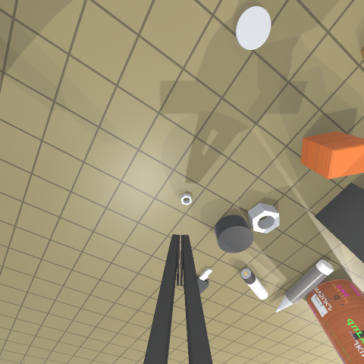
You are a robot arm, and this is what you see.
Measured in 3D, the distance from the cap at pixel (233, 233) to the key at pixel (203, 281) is 9.5 cm.
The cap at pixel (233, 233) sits 18.4 cm from the camera.
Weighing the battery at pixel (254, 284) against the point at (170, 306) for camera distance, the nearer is the point at (170, 306).
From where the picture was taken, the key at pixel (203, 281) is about 23.7 cm away.
